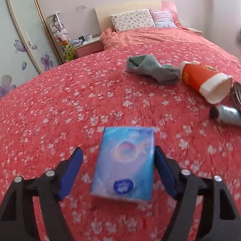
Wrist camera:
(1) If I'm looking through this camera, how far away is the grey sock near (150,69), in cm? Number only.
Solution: 17.2
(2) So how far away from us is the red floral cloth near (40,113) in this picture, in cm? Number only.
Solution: 19.7
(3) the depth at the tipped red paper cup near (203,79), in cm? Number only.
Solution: 13.2
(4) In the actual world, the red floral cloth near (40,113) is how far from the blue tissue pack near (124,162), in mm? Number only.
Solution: 193
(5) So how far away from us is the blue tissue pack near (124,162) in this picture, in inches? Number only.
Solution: 3.9
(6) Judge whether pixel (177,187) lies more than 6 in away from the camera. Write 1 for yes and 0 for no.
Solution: 0
